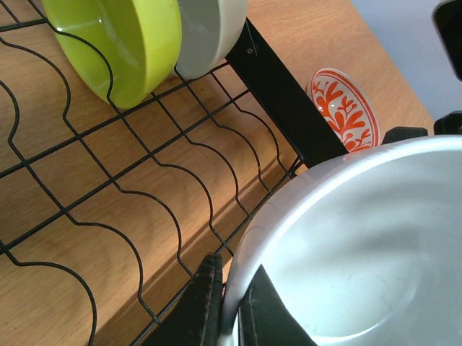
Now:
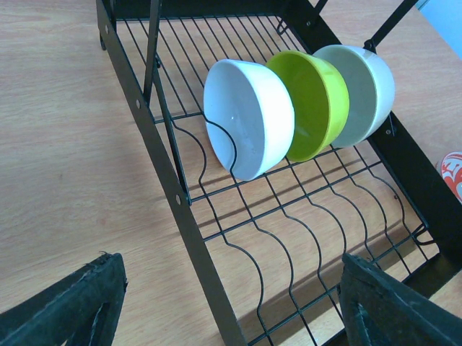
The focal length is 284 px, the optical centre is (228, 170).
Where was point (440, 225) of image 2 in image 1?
[315, 156]
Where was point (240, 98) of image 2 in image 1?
out of view
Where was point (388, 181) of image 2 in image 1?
[258, 113]
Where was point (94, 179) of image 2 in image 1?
out of view
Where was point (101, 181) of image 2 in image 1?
out of view
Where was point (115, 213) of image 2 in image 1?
out of view
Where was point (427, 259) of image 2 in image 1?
hidden
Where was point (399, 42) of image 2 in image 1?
out of view
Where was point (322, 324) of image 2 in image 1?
hidden
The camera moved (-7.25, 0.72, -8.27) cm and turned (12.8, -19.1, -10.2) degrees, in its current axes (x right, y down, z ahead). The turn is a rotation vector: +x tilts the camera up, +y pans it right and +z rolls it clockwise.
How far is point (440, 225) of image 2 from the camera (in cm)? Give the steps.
In image 1: (315, 156)
Lens distortion: small
Without the rotation = (315, 156) rotated by (-12.8, 19.1, 10.2) degrees = (434, 253)
Disparity in y = 253 − 225 = 28 px
Pixels from centre = 253 − 170 = 83 px
Depth = (focal length × move down − pixels from centre × move ahead) / disparity = (284 × 0.72 − 83 × (-8.27)) / 28 = (204.48 − (-686.41)) / 28 = 890.89 / 28 = 31.8 cm
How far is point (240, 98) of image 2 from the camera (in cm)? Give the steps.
In image 1: out of view, so can't triangulate
Depth by eye ≈ 28.0 cm
